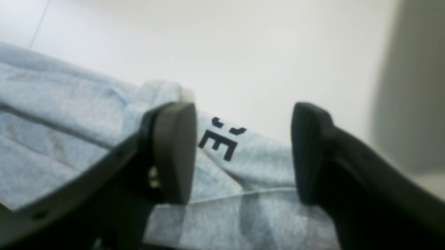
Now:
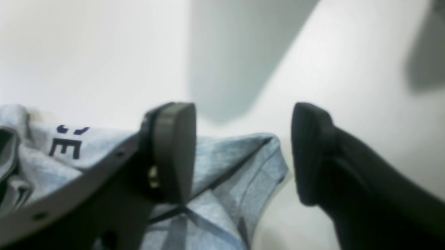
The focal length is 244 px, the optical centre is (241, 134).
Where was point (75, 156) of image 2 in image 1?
[227, 158]
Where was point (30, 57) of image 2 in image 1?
[196, 35]
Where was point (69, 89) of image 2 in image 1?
[228, 78]
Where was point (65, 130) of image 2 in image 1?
[221, 125]
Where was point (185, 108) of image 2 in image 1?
on the gripper
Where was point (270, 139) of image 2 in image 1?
out of view
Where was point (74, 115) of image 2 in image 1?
[228, 108]
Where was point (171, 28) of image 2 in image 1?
[365, 35]
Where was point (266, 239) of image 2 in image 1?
out of view
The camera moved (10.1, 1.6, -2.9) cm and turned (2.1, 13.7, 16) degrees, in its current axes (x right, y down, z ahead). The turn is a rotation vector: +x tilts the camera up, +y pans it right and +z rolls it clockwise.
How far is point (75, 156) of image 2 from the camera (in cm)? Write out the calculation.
In image 1: (227, 158)
Lens distortion: small
Without the rotation = (227, 158) rotated by (-2.1, -13.7, -16) degrees = (176, 180)
Parallax in x = 176 - 75 = 101 px
Pixels from centre = 176 - 241 = -65 px
Depth = (focal length * move right - pixels from centre * move ahead) / parallax = (244 * 10.1 - (-65) * (-2.9)) / 101 = (2464.4 - 188.5) / 101 = 2275.9 / 101 = 22.5 cm
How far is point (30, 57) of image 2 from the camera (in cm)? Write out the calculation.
In image 1: (196, 35)
Lens distortion: small
Without the rotation = (196, 35) rotated by (-2.1, -13.7, -16) degrees = (106, 63)
Parallax in x = 106 - 30 = 76 px
Pixels from centre = 106 - 241 = -135 px
Depth = (focal length * move right - pixels from centre * move ahead) / parallax = (244 * 10.1 - (-135) * (-2.9)) / 76 = (2464.4 - 391.5) / 76 = 2072.9 / 76 = 27.3 cm
